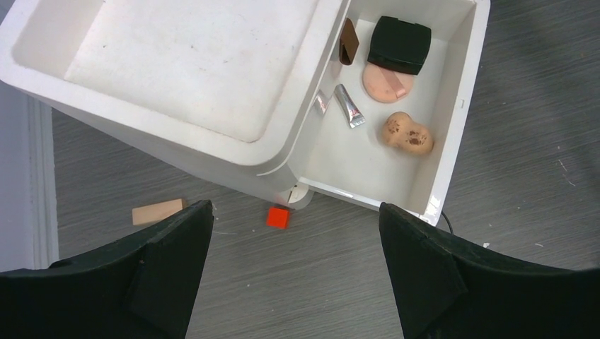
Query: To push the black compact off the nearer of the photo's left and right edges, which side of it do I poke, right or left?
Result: left
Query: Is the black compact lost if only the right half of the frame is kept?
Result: no
